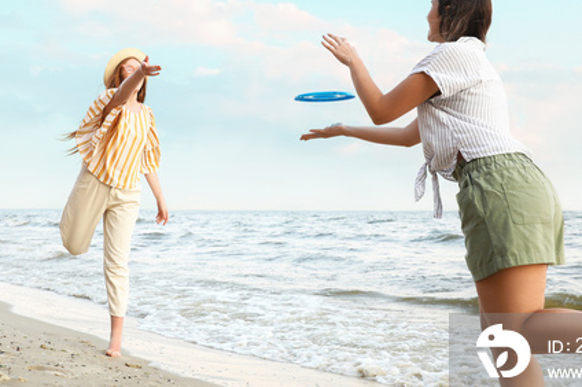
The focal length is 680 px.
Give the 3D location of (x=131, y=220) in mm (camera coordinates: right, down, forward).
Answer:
(-1157, 195, 4842)

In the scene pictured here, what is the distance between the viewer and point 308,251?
15121mm

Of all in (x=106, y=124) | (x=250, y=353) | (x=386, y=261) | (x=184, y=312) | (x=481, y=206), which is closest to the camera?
(x=481, y=206)

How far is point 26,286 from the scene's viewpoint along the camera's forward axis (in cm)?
950

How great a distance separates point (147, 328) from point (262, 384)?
2.38m

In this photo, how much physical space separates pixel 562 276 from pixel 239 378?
788 cm

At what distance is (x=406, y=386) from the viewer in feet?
15.8

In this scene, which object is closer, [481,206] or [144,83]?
[481,206]

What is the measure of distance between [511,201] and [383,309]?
5.85 m

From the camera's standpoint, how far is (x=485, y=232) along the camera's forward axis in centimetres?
231

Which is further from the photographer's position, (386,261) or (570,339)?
(386,261)

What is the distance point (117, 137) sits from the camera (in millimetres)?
4635

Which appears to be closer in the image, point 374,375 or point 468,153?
point 468,153

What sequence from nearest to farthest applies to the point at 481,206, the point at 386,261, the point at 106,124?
the point at 481,206 → the point at 106,124 → the point at 386,261

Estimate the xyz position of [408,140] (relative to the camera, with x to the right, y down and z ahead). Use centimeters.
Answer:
(48, -22, 286)

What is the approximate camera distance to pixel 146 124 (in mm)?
4850

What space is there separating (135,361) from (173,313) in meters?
2.64

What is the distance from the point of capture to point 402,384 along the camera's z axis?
484cm

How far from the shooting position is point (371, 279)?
10801mm

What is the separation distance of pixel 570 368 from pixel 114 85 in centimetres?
398

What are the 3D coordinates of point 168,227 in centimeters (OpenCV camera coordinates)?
(-514, 141, 2811)

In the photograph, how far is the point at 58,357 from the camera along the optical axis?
14.4 ft

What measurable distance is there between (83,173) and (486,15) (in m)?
3.15
